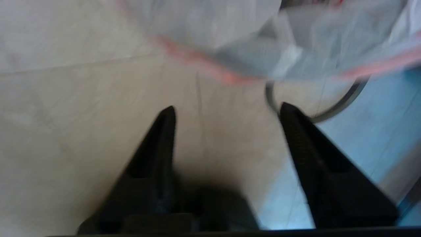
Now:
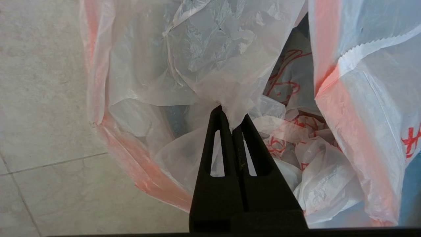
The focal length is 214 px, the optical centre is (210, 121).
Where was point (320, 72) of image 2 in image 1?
out of view
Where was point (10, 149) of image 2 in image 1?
[15, 45]
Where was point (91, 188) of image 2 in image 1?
[103, 95]
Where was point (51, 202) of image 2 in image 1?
[66, 106]
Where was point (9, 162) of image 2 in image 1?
[17, 60]
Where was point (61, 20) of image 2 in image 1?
out of view
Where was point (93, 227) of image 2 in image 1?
[107, 133]
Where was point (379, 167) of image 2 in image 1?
out of view
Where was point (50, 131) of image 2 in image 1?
[54, 28]
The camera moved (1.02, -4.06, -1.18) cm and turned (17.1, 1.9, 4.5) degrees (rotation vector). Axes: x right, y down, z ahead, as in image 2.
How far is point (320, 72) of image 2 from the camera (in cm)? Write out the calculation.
Match in image 1: out of view, so can't triangulate
Estimated depth ≈ 12.8 cm
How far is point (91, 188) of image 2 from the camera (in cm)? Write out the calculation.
Match in image 1: (103, 95)
Lens distortion: small
Corrected for the turn = (103, 95) rotated by (-17.1, -1.9, -4.5) degrees = (93, 169)
Disparity in y = 169 - 188 = -19 px
Pixels from centre = 169 - 121 = 48 px
Depth = (focal length × move down - pixels from centre × move ahead) / disparity = (214 × (-4.06) - 48 × (-1.18)) / (-19) = (-868.84 - (-56.64)) / (-19) = -812.2 / (-19) = 42.7 cm
